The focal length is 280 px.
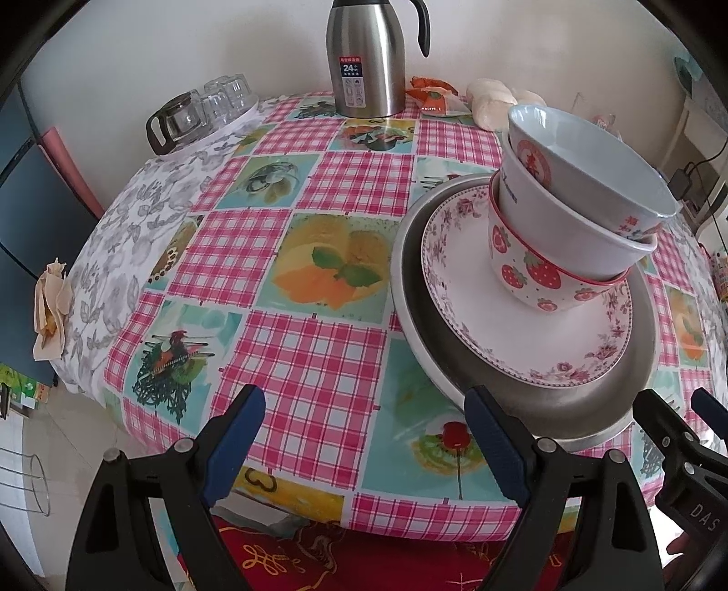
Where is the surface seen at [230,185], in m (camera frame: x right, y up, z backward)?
(-0.186, 0.178, -0.331)

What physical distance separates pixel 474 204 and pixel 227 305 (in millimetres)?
242

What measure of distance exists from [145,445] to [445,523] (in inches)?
10.93

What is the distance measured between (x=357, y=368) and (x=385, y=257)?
4.14 inches

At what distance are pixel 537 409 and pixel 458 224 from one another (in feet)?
0.506

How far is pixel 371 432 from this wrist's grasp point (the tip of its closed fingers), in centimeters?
6.7

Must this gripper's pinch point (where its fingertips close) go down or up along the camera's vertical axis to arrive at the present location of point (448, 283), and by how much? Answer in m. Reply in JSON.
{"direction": "up", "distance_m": 0.056}

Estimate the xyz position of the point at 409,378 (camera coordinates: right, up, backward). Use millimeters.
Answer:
(34, -47, -197)

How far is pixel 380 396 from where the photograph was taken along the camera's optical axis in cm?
19.2

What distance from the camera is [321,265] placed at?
0.252 metres

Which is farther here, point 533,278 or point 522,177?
point 533,278

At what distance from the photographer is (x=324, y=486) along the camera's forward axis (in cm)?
16.2

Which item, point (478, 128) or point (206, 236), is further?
point (478, 128)

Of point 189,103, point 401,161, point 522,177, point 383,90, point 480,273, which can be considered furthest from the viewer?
point 189,103

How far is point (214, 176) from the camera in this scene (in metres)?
0.352

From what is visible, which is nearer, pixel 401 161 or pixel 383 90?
pixel 401 161

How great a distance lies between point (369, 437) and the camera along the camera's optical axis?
0.578ft

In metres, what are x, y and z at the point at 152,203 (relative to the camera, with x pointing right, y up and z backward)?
(-0.360, 0.187, -0.350)

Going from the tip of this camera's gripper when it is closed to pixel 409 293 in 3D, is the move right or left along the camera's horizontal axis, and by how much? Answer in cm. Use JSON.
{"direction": "right", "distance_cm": 2.9}

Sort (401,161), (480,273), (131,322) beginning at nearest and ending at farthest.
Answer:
(480,273)
(131,322)
(401,161)

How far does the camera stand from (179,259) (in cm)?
27.7

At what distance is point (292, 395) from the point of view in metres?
0.195

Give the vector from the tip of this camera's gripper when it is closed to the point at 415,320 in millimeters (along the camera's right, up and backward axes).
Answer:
(30, 30, -27)

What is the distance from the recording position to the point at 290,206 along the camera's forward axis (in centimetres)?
29.2

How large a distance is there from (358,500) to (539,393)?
0.139 meters

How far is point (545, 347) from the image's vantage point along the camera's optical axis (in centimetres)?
16.2

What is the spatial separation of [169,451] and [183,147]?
62.8 centimetres
